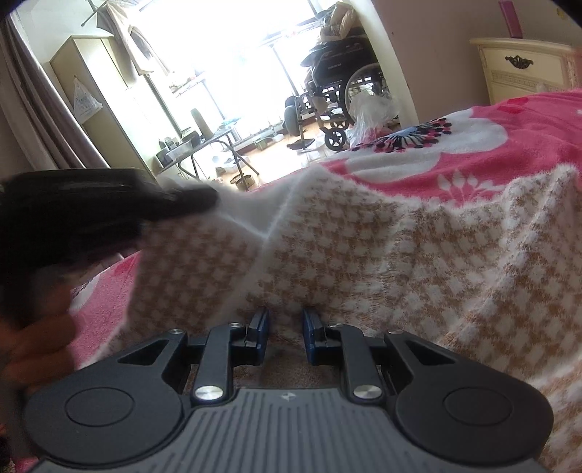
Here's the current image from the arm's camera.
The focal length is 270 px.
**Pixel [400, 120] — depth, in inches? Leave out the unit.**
49.9

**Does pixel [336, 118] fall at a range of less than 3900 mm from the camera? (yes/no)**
yes

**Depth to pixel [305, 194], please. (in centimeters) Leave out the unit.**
17.4

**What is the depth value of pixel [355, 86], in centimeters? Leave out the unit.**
136.8

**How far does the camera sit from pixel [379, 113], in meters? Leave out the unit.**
1.285

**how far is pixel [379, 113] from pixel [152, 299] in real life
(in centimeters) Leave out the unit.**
148.6

